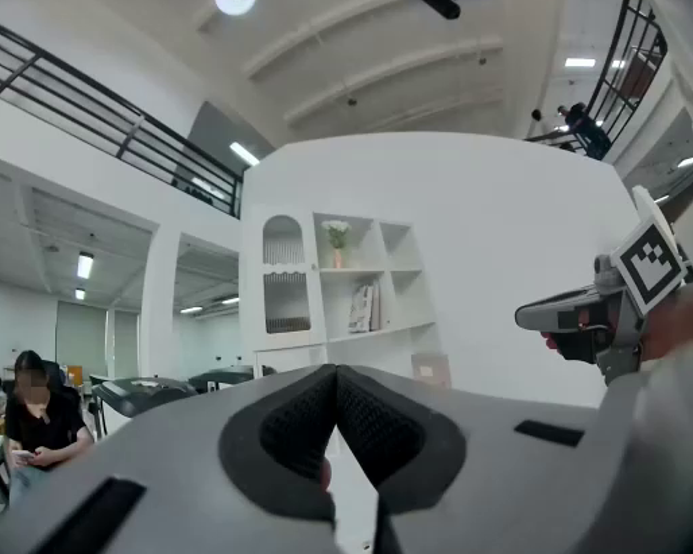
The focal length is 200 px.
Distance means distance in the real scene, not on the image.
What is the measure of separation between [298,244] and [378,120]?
5280 mm

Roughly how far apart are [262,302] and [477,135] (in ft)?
7.003

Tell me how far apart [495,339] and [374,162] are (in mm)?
1726

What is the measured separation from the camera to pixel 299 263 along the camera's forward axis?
886mm

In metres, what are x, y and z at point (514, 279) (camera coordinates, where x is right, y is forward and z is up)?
(1.029, 1.068, -0.030)

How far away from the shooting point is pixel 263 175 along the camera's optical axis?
2.413 m

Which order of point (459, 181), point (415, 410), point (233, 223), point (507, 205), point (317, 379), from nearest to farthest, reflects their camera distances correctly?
point (415, 410)
point (317, 379)
point (507, 205)
point (459, 181)
point (233, 223)

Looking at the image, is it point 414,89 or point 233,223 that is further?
point 414,89

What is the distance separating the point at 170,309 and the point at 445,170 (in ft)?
8.542

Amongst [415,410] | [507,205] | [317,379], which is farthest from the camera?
[507,205]

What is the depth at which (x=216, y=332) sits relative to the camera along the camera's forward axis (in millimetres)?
5696

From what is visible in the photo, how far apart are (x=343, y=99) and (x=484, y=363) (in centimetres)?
556.0

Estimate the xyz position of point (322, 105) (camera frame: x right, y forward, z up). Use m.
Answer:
(-0.518, 3.932, 4.090)

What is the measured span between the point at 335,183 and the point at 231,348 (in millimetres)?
6140

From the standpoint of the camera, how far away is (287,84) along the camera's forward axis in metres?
3.390

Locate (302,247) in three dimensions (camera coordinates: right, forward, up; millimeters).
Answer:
(-200, 913, 136)

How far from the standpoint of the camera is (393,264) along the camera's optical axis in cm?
141.4

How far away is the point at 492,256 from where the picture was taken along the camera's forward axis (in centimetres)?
115.5

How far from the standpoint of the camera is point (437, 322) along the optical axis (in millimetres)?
1196

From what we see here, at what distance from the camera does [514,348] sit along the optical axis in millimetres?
975

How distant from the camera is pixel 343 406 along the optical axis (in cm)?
10.0

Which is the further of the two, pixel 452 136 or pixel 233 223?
pixel 233 223

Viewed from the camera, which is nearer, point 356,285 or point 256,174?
point 356,285
